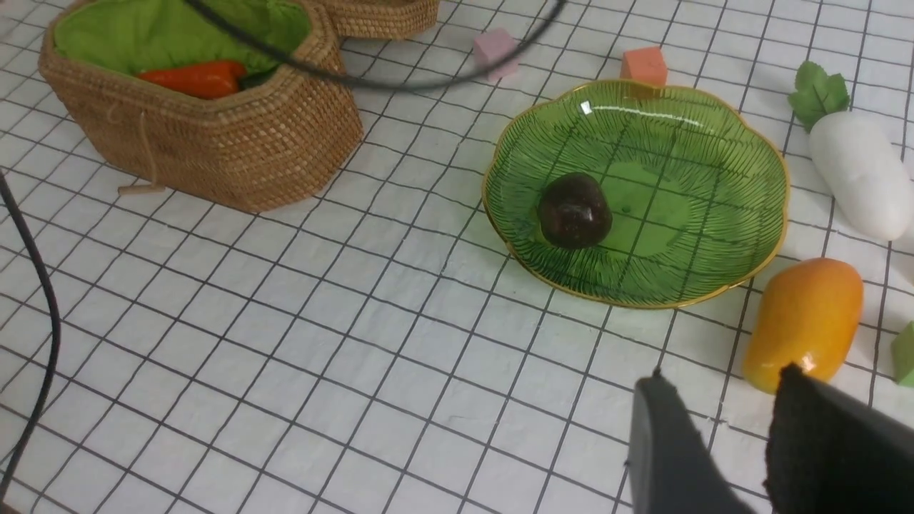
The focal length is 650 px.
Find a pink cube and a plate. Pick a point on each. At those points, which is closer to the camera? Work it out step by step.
Pink cube: pixel (493, 43), depth: about 67.4 cm
Plate: pixel (687, 168), depth: about 59.7 cm
Compare the depths: 59.7 < 67.4
Closer to the camera: plate
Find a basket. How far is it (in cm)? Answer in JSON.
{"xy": [248, 148], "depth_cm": 54.7}
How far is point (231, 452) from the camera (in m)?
0.48
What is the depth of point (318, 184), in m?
0.62
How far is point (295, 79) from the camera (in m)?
0.54
